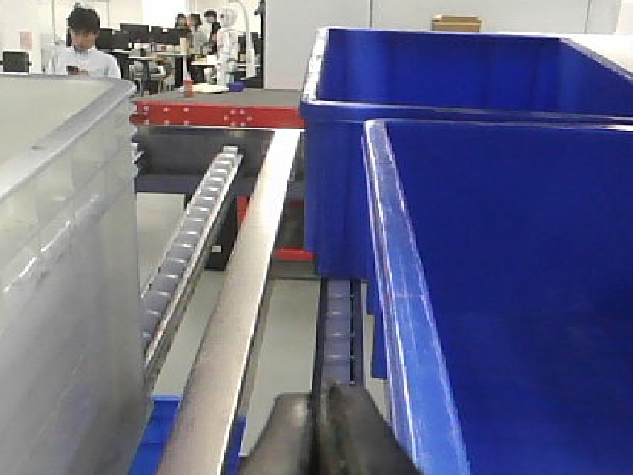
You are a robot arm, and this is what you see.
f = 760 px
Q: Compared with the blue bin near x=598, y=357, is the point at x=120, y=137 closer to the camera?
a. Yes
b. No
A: a. Yes
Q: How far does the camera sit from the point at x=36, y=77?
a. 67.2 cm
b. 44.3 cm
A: b. 44.3 cm
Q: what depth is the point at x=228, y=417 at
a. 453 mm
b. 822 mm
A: a. 453 mm
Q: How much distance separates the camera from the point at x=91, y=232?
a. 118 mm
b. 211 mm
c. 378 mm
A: c. 378 mm
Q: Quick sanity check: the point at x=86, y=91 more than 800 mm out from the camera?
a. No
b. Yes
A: a. No
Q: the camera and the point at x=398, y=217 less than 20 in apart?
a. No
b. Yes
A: b. Yes
